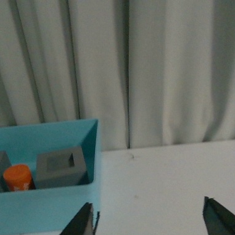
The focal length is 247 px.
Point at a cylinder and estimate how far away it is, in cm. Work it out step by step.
Location: (18, 178)
Endpoints: (4, 178), (31, 176)
Size in pixels = sqrt((31 - 4)^2 + (178 - 176)^2) = 27 px
Real size ≈ 4.7 cm
Depth = focal length * real size / size in pixels = 247 * 4.7 / 27 = 43.0 cm
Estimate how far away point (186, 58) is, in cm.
50.6
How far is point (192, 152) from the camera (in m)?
0.607
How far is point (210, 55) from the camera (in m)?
0.511
